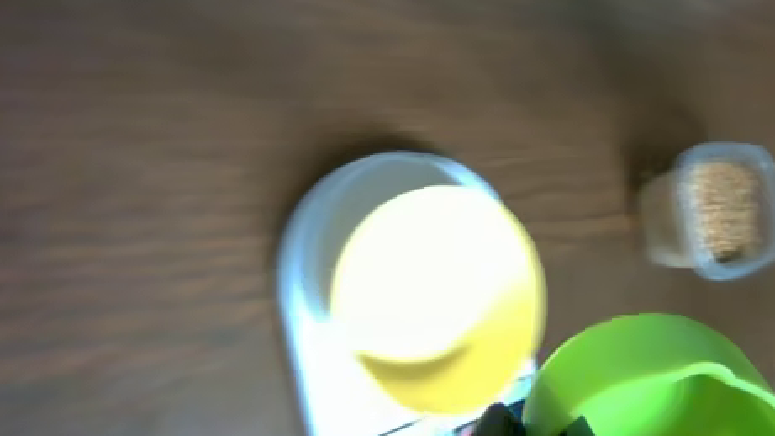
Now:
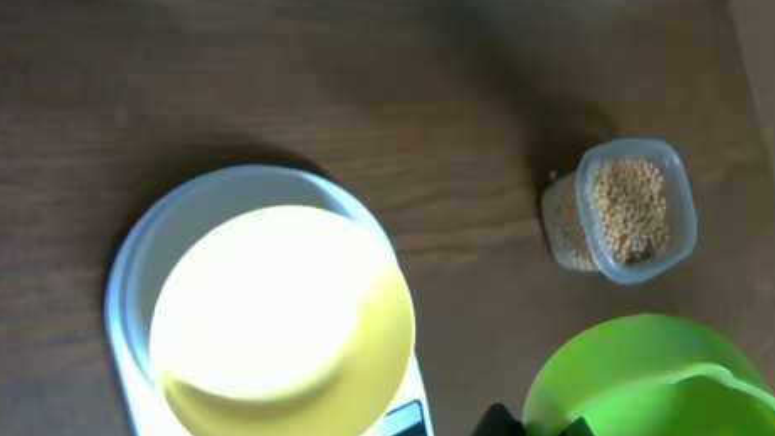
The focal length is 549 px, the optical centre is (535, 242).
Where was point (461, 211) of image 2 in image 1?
[565, 203]
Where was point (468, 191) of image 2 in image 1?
[571, 185]
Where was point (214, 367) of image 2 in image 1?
[370, 328]
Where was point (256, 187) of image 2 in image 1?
[408, 171]
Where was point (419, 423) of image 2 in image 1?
[528, 397]
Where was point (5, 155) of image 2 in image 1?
[210, 136]
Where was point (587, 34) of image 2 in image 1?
[681, 39]
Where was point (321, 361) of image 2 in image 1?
[455, 330]
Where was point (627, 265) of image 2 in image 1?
[718, 263]
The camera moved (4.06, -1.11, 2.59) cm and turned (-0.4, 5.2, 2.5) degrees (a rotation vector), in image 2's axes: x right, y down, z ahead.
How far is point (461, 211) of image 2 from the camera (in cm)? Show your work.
Same point in image 1: (565, 203)
Lens distortion: small
Corrected for the turn = (565, 203) rotated by (0.4, -5.2, -2.5) degrees = (513, 199)
Parallax in x = 513 - 461 = 52 px
Pixels from centre = 513 - 535 = -22 px
Depth = (focal length * move right - pixels from centre * move ahead) / parallax = (549 * 4.06 - (-22) * 2.59) / 52 = (2228.94 - (-56.98)) / 52 = 2285.92 / 52 = 44.0 cm
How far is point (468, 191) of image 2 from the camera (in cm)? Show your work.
Same point in image 1: (571, 185)
Lens distortion: small
Corrected for the turn = (571, 185) rotated by (0.4, -5.2, -2.5) degrees = (519, 181)
Parallax in x = 519 - 468 = 51 px
Pixels from centre = 519 - 535 = -16 px
Depth = (focal length * move right - pixels from centre * move ahead) / parallax = (549 * 4.06 - (-16) * 2.59) / 51 = (2228.94 - (-41.44)) / 51 = 2270.38 / 51 = 44.5 cm
